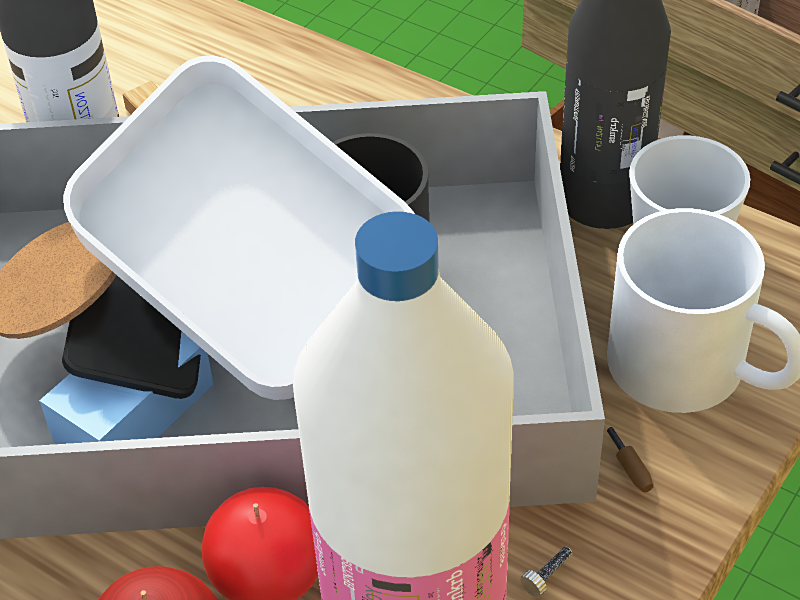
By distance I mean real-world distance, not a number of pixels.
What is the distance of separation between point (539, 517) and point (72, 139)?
380mm

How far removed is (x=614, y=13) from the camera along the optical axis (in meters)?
0.866

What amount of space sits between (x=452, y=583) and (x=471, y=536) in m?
0.030

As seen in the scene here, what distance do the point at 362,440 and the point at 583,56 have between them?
389 millimetres

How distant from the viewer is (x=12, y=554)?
83.0 cm

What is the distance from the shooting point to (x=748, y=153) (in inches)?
65.64

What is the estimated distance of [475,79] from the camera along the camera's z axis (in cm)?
213.9

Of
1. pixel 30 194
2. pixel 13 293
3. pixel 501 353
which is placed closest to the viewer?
pixel 501 353

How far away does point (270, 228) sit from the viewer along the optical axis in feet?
2.813

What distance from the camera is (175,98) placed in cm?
86.7

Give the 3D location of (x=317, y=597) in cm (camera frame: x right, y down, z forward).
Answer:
(-4.4, 15.8, 80.6)

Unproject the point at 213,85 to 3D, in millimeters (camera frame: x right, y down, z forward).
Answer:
(-108, -124, 879)

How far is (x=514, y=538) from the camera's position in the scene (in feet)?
2.712

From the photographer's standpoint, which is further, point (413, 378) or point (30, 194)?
point (30, 194)

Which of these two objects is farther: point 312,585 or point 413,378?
point 312,585

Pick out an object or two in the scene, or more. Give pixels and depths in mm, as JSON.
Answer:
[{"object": "plug", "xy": [632, 463], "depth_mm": 844}, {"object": "coaster", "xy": [49, 284], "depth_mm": 874}]

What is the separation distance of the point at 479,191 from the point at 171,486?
12.27 inches

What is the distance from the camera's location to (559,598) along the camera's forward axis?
31.53 inches
